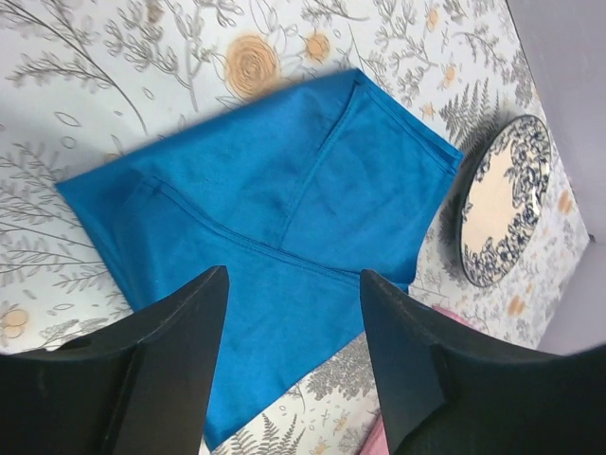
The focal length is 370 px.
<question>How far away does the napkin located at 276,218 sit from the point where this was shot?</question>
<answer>Somewhere near 0.274 m.</answer>
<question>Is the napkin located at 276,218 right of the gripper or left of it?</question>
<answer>Left!</answer>
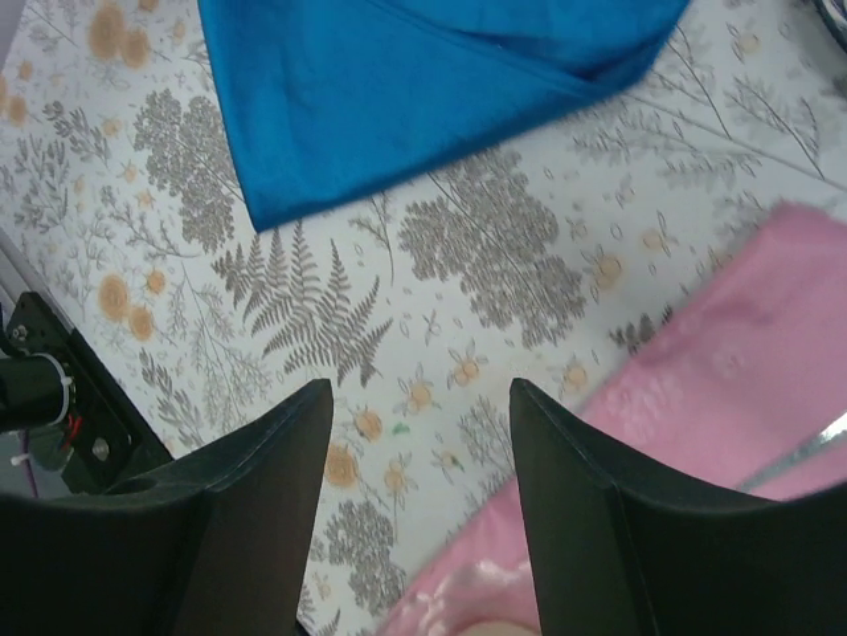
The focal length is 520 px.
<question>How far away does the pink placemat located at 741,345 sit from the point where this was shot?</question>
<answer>Somewhere near 0.238 m.</answer>
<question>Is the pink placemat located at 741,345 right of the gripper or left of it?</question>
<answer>Right!</answer>
